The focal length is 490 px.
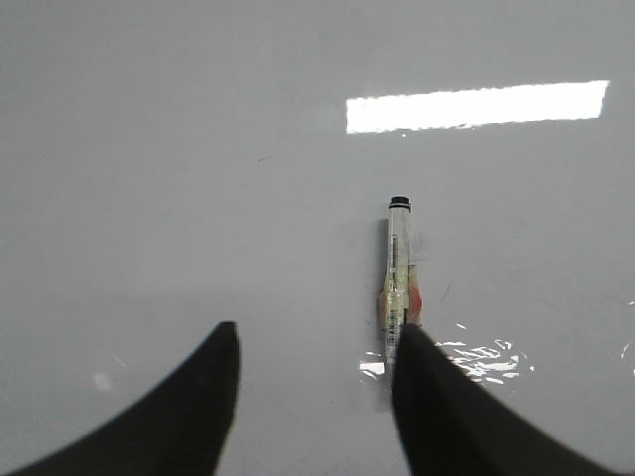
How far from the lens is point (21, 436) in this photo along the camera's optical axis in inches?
13.52

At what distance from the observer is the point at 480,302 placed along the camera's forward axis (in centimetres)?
35.9

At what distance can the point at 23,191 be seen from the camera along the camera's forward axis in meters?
0.380

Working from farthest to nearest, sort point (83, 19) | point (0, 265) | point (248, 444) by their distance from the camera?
point (83, 19), point (0, 265), point (248, 444)

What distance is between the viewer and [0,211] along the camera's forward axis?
37.7cm

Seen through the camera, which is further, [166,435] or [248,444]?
[248,444]

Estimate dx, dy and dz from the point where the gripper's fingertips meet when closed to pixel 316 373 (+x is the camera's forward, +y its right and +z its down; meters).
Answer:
(0.234, -0.001, 0.078)

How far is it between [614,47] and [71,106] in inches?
17.10

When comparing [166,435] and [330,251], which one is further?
[330,251]

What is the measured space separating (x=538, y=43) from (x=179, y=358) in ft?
1.208

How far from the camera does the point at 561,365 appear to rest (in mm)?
350

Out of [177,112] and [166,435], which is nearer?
[166,435]

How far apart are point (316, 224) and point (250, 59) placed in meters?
0.146

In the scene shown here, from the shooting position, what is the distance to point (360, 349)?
1.159 ft

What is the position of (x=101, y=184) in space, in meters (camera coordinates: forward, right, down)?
(0.380, -0.167, -0.026)

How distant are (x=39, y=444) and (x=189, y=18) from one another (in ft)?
1.113

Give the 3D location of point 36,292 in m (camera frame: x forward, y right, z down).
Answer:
(0.364, -0.208, 0.054)

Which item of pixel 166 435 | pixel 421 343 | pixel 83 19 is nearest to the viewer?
pixel 166 435

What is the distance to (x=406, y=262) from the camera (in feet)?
1.115

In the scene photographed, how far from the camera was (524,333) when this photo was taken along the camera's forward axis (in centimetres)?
35.4

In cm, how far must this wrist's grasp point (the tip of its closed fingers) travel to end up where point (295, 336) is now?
24.5

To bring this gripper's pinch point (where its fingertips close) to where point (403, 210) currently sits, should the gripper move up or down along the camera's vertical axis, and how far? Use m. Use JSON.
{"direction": "up", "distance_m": 0.038}

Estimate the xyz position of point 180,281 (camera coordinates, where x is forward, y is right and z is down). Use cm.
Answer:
(36.5, -10.3, 4.7)

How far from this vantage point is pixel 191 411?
0.076 m

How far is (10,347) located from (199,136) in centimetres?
20.6

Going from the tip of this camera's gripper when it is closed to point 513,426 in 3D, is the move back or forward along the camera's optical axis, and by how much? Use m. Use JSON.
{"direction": "back", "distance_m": 0.041}

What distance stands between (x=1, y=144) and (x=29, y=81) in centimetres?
5.5
